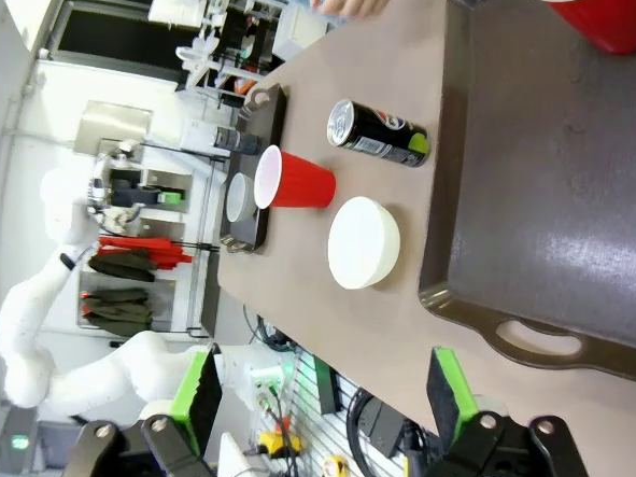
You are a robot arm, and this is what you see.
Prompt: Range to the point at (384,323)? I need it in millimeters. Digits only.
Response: 479

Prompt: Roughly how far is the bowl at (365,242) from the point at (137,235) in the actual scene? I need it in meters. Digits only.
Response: 3.734

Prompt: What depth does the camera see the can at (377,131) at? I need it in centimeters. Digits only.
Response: 40.3

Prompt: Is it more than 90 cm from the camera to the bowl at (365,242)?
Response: No.

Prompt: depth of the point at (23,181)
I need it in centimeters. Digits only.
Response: 302.8

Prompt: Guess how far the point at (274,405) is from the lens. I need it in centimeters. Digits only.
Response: 92.7

